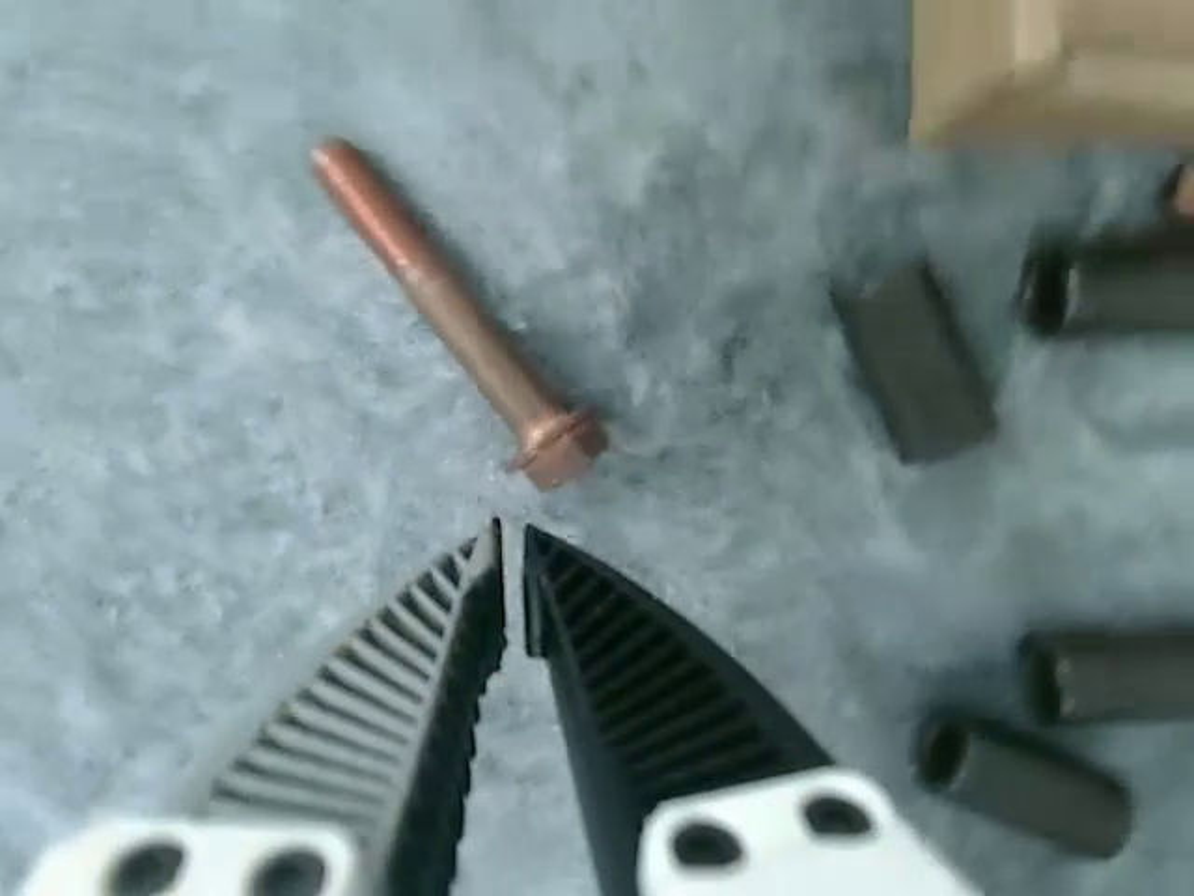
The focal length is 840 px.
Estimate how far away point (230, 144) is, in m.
0.156
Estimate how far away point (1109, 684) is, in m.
0.142
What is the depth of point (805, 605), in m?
0.156
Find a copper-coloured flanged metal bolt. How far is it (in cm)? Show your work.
Position in the image: (454, 312)
Endpoints: (314, 167), (583, 472)
Apparent span = √((583 - 314)² + (472 - 167)²) = 407 px
True span ≈ 7.3 cm
Depth = focal length · true span / apparent span = 840 · 7.3 / 407 = 15.1 cm
